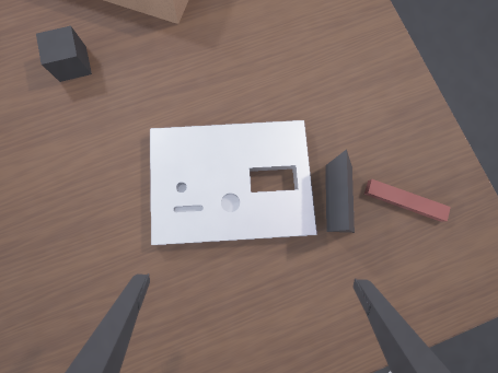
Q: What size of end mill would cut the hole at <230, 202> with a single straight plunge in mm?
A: 15 mm
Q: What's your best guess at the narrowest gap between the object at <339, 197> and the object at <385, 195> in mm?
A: 9 mm
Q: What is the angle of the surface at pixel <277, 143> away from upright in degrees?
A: 90°
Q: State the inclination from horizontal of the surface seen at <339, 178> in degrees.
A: 90°
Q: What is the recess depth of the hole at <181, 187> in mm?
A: 10 mm
